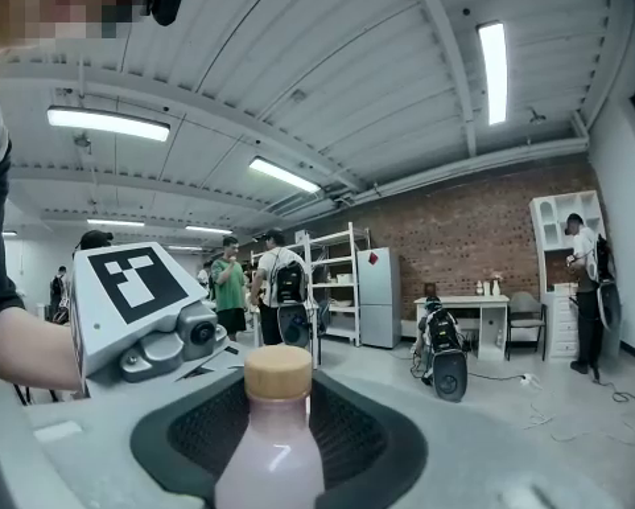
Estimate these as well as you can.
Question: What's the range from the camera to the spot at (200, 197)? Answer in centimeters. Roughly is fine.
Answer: About 312 cm.

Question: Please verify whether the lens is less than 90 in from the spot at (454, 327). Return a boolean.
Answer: true

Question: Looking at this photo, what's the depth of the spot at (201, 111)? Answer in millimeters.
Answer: Roughly 1473 mm.

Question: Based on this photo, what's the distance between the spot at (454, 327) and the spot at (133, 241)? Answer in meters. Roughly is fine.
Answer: 7.11 m

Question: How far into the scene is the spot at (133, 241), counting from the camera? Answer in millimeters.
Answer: That's 4315 mm.

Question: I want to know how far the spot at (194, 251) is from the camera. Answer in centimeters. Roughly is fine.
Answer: Estimated at 523 cm.

